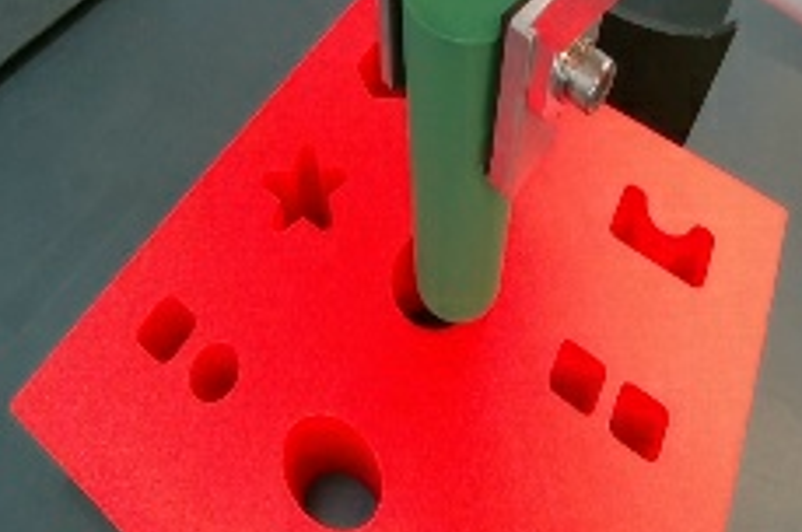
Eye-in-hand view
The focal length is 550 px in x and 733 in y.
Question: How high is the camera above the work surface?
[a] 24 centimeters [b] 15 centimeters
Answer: [a] 24 centimeters

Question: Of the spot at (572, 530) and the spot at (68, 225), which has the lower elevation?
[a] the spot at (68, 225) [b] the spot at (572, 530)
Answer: [a] the spot at (68, 225)

